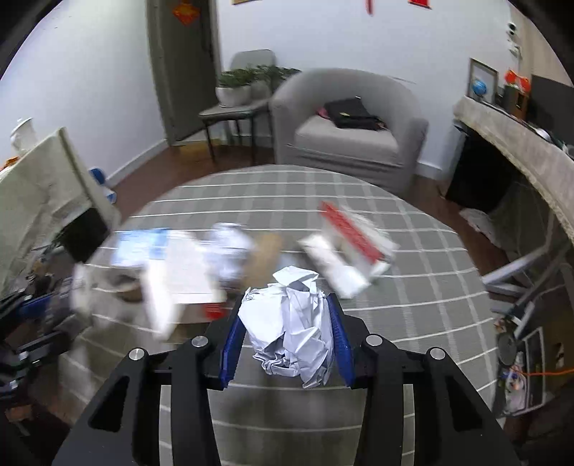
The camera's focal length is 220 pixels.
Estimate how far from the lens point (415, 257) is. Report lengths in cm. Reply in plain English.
The z-distance from the camera to point (415, 257) is 20.6 centimeters.
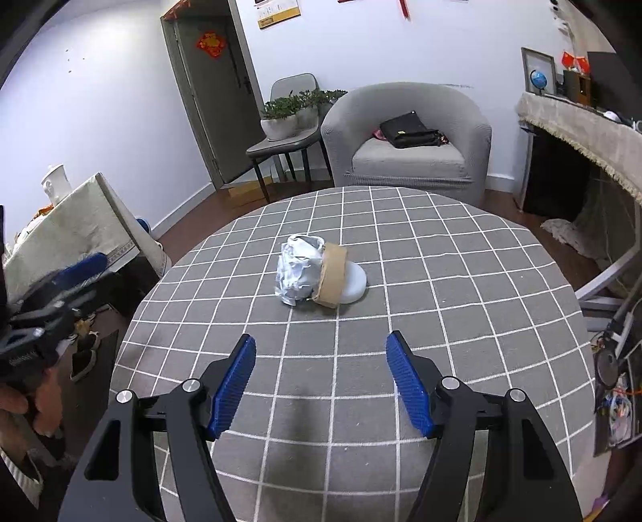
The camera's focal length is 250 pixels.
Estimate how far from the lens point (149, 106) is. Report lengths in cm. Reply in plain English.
The z-distance from the camera to point (149, 106) is 134.4 centimeters.
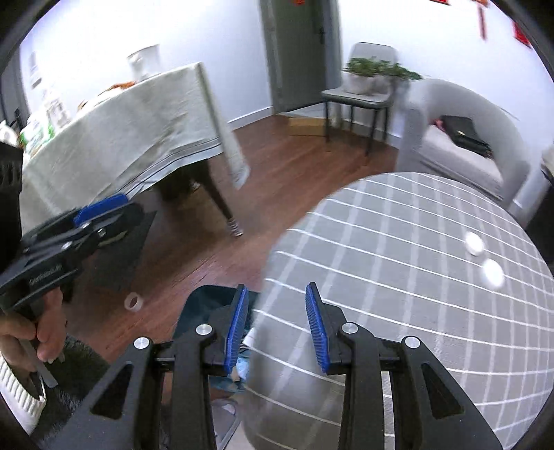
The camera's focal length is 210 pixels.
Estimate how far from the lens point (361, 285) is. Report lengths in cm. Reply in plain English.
The z-distance from the camera to point (361, 285) is 18.2 centimeters.
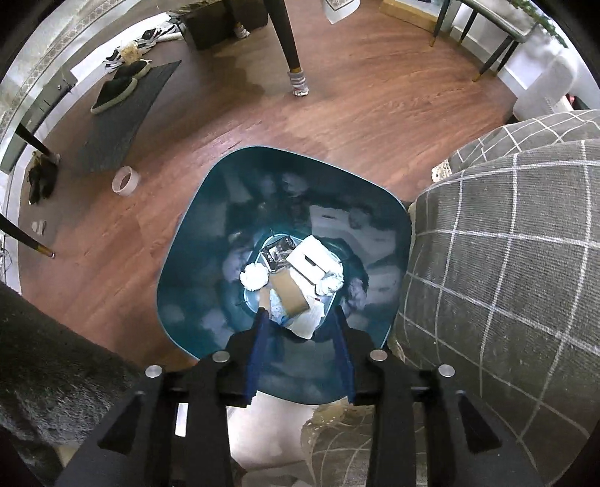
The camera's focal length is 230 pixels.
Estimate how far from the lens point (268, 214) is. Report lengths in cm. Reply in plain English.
The z-distance from the camera to point (268, 214) is 41.7 centimeters.
